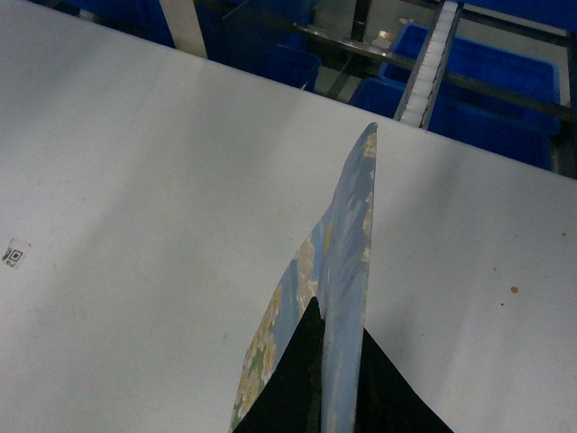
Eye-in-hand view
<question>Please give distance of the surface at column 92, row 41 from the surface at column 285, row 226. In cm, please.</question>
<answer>27.6 centimetres</answer>
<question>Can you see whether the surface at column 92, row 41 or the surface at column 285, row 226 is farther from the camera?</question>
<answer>the surface at column 92, row 41</answer>
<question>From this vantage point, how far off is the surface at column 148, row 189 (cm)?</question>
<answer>28.7 centimetres</answer>
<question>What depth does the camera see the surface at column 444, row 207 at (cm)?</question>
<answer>27.8 centimetres</answer>
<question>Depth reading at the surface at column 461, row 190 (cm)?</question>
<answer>28.4 centimetres</answer>
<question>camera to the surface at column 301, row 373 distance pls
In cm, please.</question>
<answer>7.0 centimetres</answer>
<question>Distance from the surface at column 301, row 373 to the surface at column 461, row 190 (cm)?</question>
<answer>25.7 centimetres</answer>
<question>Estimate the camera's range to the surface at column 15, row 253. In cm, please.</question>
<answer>26.5 centimetres</answer>
